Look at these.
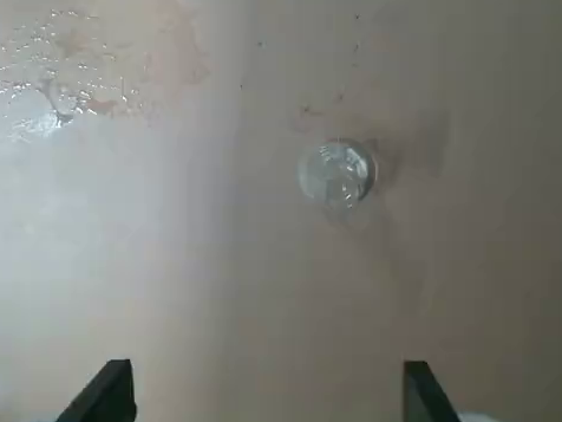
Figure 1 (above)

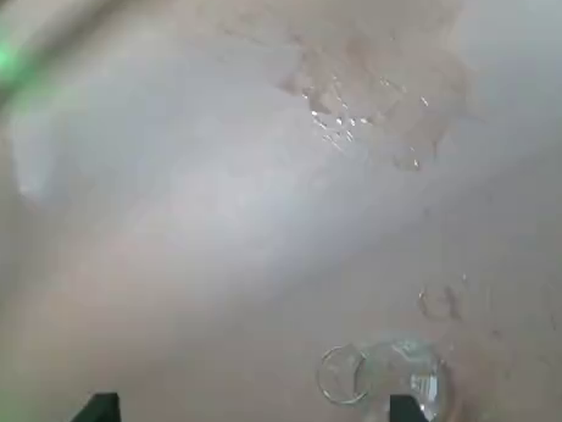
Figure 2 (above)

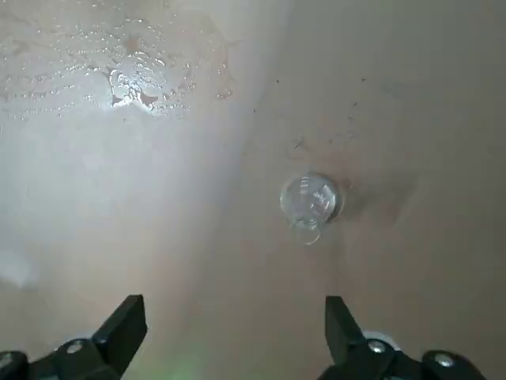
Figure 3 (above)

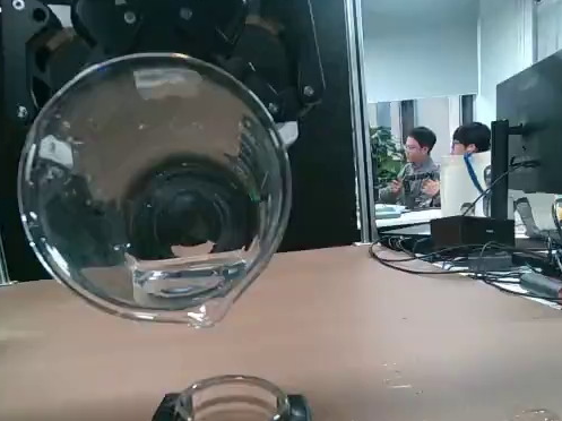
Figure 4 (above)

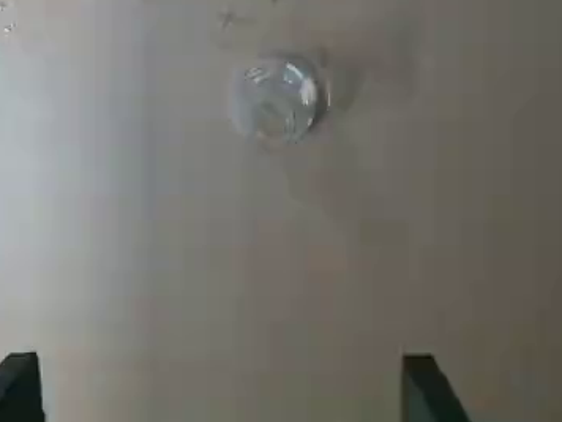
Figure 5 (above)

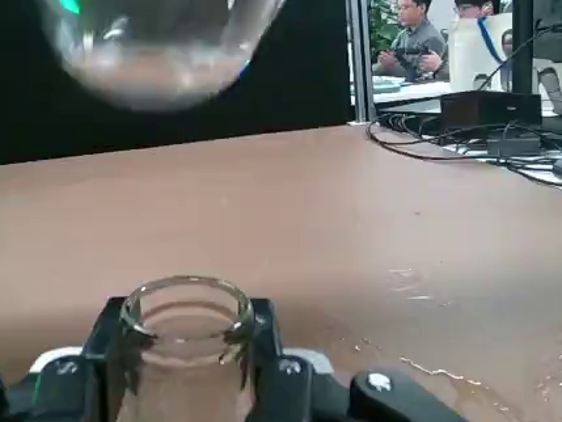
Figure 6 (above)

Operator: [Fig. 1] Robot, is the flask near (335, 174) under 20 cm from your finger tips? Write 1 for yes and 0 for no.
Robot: 0
